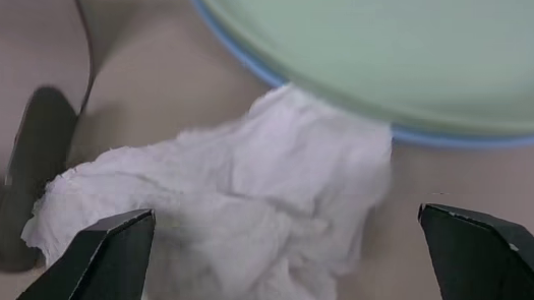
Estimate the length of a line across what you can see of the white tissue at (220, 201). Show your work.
True size ≈ 9.0 cm
Edges: (84, 147), (360, 257)
Size in pixels = sqrt((360 - 84)^2 + (257 - 147)^2) = 297 px
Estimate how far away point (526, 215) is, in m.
0.122
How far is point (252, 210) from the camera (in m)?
0.097
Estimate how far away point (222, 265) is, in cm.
9.5
